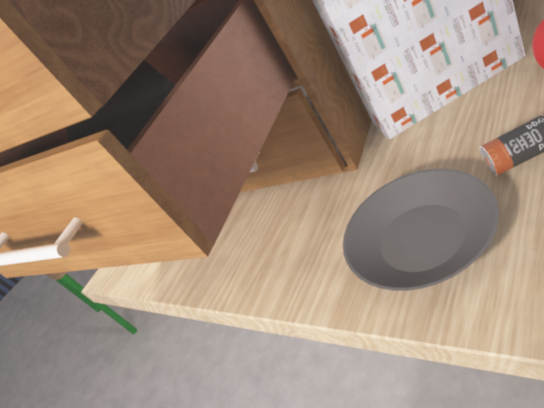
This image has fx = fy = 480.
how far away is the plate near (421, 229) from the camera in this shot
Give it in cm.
45.7 centimetres from the camera.
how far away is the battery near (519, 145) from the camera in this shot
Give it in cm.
43.4 centimetres from the camera.
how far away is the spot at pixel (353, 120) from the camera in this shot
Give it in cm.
59.1 centimetres from the camera.
